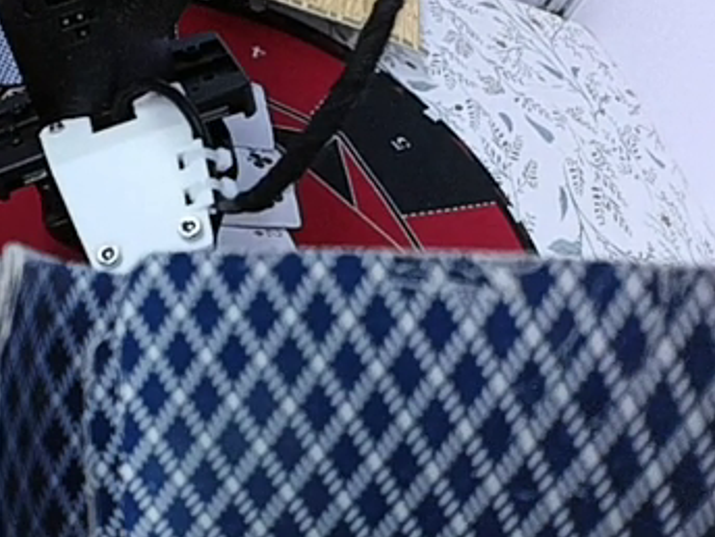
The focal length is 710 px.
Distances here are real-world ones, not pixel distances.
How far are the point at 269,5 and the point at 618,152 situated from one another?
1.116 ft

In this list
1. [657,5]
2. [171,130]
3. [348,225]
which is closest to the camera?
[171,130]

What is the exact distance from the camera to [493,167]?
20.15 inches

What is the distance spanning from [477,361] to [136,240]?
18.2 cm

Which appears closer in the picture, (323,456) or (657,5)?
(323,456)

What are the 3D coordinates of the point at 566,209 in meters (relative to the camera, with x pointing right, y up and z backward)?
(0.160, 0.046, -0.526)

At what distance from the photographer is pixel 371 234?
0.41 metres

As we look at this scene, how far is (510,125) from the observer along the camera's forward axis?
0.56 meters

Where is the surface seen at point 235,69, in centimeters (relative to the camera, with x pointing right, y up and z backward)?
(-4.4, 7.5, -25.8)

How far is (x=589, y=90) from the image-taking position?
2.229 feet

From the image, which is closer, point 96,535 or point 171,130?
point 96,535

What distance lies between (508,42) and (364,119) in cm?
26.3

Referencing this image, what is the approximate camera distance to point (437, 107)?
0.53 metres

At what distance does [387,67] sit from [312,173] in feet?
0.51

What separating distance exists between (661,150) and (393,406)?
721mm

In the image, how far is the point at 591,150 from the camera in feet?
1.98

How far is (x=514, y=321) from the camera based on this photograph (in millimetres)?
46

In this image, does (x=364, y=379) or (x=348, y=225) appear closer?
(x=364, y=379)

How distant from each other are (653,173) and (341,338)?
666 millimetres

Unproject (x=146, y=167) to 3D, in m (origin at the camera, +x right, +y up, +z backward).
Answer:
(-0.070, 0.034, -0.229)

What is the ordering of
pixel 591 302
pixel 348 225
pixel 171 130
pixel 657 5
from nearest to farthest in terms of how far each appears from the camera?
pixel 591 302, pixel 171 130, pixel 348 225, pixel 657 5

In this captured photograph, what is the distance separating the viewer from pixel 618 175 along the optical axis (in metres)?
0.60

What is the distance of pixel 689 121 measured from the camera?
2.208 ft
